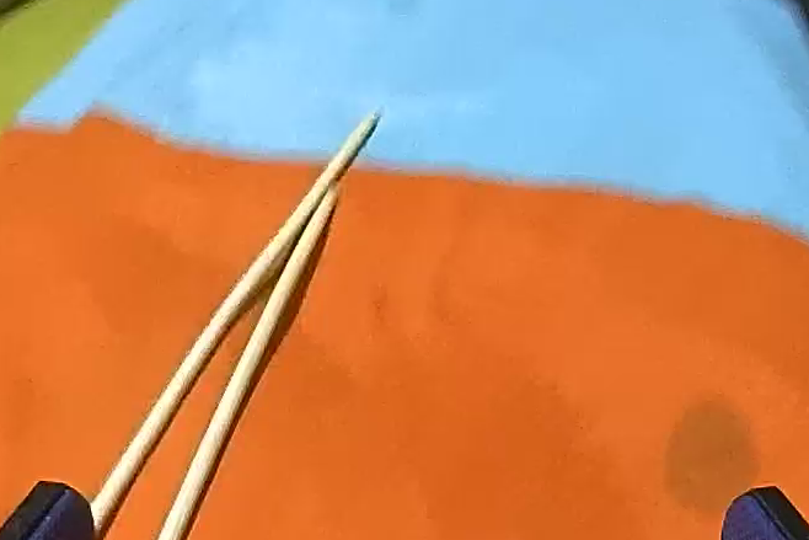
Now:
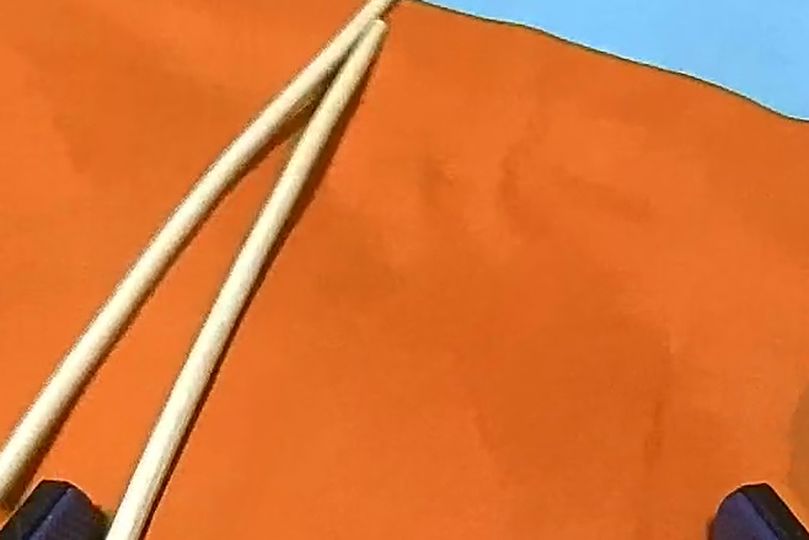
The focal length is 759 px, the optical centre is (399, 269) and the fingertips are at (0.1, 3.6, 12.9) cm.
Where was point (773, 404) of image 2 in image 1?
[655, 439]
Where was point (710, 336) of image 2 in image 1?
[602, 395]
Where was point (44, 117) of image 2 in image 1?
[76, 298]
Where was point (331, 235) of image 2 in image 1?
[302, 359]
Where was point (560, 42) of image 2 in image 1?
[477, 177]
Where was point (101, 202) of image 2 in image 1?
[129, 358]
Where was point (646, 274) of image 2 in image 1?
[549, 352]
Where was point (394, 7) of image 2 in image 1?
[345, 170]
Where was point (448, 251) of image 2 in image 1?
[390, 358]
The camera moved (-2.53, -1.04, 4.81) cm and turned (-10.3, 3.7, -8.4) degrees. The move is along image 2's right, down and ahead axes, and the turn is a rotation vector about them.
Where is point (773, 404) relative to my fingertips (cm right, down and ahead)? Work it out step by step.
Same point in image 1: (655, 439)
Lens distortion: too large to triangulate
Depth: about 13.0 cm
Right of the camera: about 7.1 cm
Down from the camera: about 2.6 cm
From the fingertips = (right, down, depth) - fingertips = (7.1, 2.6, 13.0) - (0.1, 3.6, 12.9) = (7.0, -1.0, 0.1) cm
Between the fingers? no
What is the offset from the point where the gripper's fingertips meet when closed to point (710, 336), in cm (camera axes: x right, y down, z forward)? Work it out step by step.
Same point in image 1: (602, 395)
Lens distortion: noticeable, but triangulation still works here
With the camera's turn undone = (602, 395) rotated by (10.3, -3.7, 8.4) degrees = (537, 281)
Disparity in x = 537 - 710 = -173 px
Pixels from centre = 537 - 399 = 138 px
Depth = (focal length * move right - pixels from centre * move ahead) / disparity = (759 * (-2.53) - 138 * 4.81) / (-173) = (-1920.27 - 663.78) / (-173) = -2584.05 / (-173) = 14.9 cm
Right of the camera: about 6.5 cm
Down from the camera: about 1.4 cm
From the fingertips = (right, down, depth) - fingertips = (6.5, 1.4, 14.9) - (0.1, 3.6, 12.9) = (6.4, -2.2, 2.0) cm
Between the fingers? no
